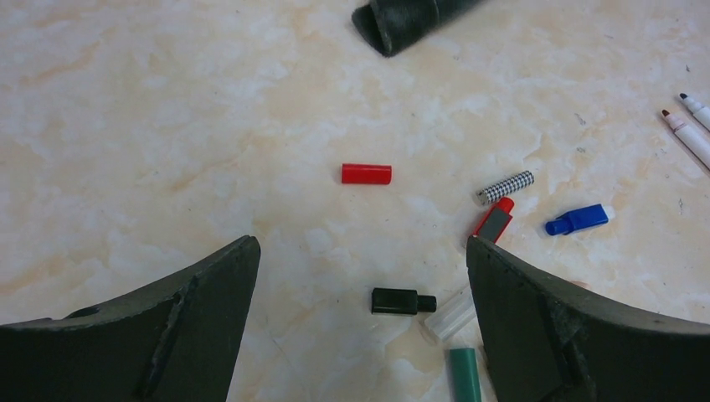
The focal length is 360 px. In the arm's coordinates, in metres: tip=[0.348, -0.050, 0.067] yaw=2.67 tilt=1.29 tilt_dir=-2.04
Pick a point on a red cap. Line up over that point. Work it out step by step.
Red cap: at (358, 173)
Going straight down, the gripper lands at: (361, 277)
Error right in the image ≈ -0.001 m
Error up in the image ≈ 0.061 m
Image right, in the arm's axes = (cos(yaw), sin(yaw)) = (cos(2.67), sin(2.67)) = (-0.891, 0.454)
Image up, in the arm's axes = (-sin(yaw), cos(yaw)) = (-0.454, -0.891)
Move = error right × image right + error up × image up = -0.001 × (-0.891, 0.454) + 0.061 × (-0.454, -0.891) = (-0.027, -0.055) m
Goal = tip + move = (0.348, -0.050) + (-0.027, -0.055) = (0.321, -0.105) m
Distance to move = √((-0.027)² + (-0.055)²) = 0.061 m
Lined up already (within 0.02 m)? 0.061 ≥ 0.02, so no
